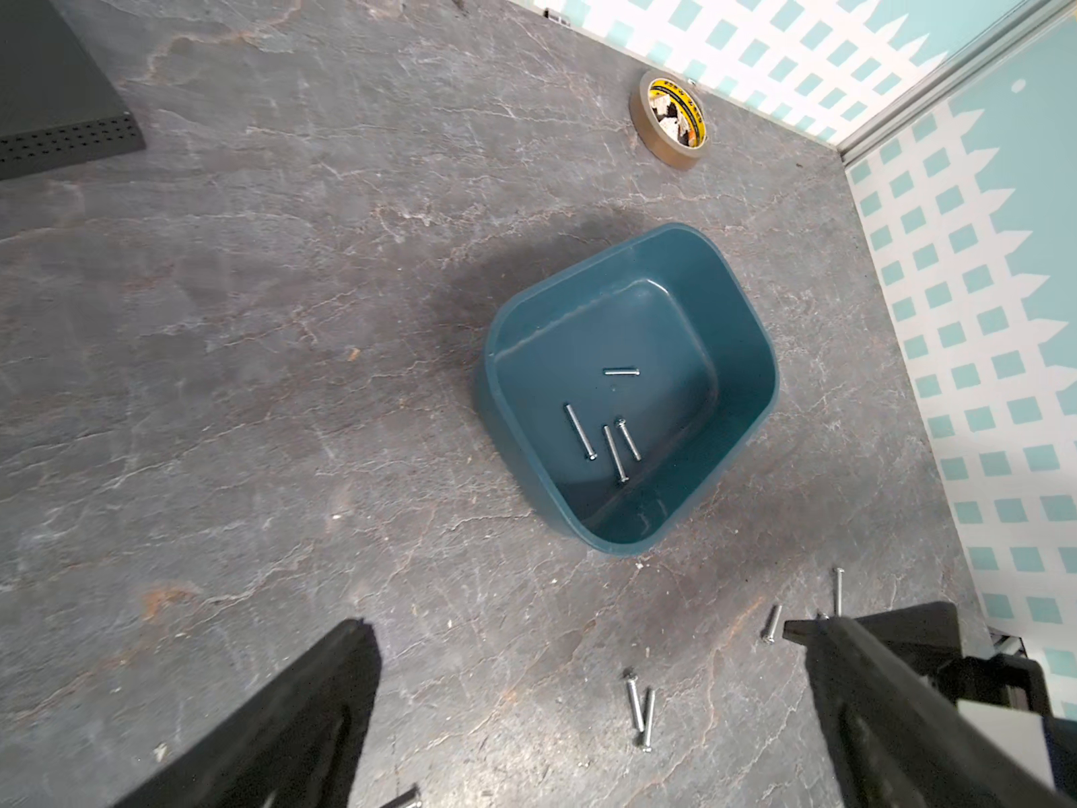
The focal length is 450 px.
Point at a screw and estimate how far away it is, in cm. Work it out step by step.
Pixel: (592, 456)
Opposite edges: (565, 403), (593, 459)
Span in pixels = √((593 − 565)² + (459 − 403)²) = 63 px
Physical span ≈ 4.4 cm
Depth = focal length × physical span ÷ span in pixels = 450 × 4.4 ÷ 63 = 31.4 cm
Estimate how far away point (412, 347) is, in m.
0.29
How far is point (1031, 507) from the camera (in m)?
0.59
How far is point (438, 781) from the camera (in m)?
0.24
